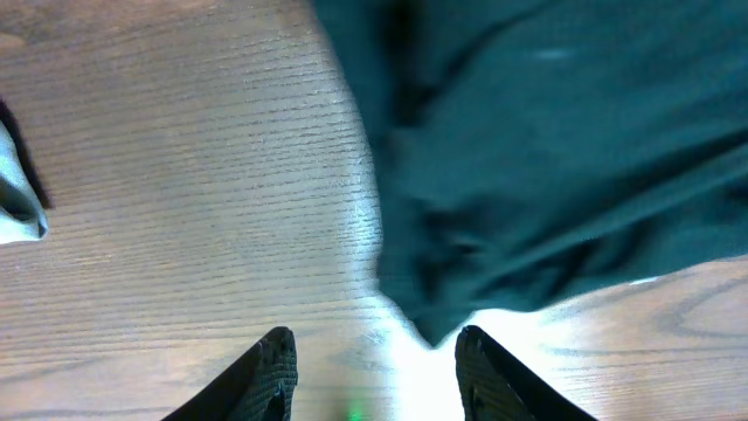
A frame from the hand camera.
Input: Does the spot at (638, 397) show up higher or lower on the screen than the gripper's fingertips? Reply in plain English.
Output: In the image, the spot at (638, 397) appears lower than the gripper's fingertips.
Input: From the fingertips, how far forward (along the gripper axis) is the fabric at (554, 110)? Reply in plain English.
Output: Only counting the approach direction, the fabric at (554, 110) is forward of the fingertip plane by 9.1 centimetres.
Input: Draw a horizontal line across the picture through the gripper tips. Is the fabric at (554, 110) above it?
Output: Yes.
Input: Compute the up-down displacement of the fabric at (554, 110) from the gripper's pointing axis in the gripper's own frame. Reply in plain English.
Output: For the arm to point straight at the fabric at (554, 110), its up/down shift in the gripper's own frame is 4.0 centimetres up.
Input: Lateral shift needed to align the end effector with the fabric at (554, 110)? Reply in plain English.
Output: The arm's lateral step to align the jaws with the fabric at (554, 110) is 7.5 centimetres to the right.
